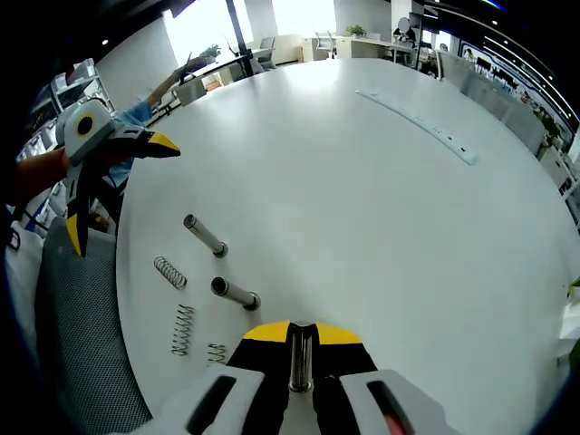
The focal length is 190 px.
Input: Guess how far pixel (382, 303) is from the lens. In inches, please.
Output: It's 5.6 in away.
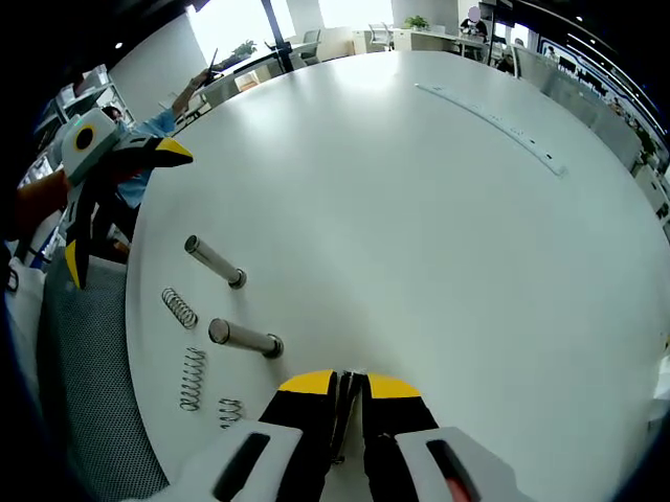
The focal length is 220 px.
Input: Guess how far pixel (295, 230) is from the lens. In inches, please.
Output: It's 6.9 in away.
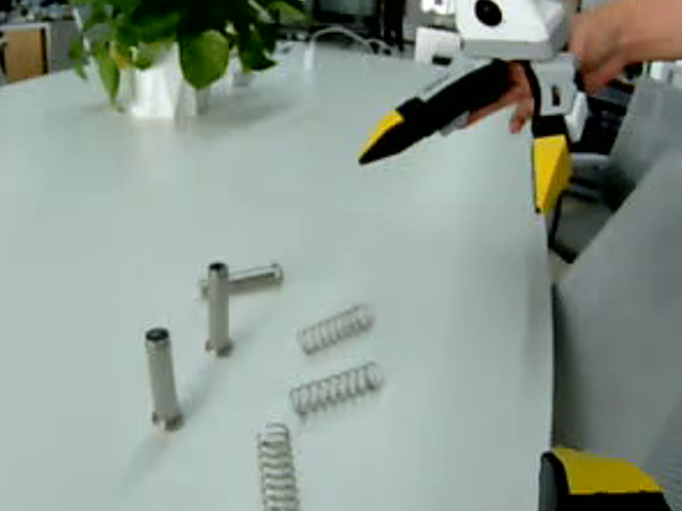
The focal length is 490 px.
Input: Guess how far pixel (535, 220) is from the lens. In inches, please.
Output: It's 20.9 in away.
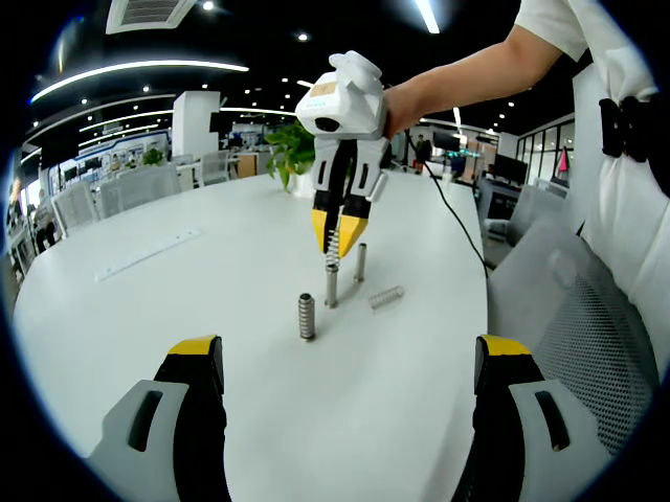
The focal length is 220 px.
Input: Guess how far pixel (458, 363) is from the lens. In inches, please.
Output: It's 7.6 in away.
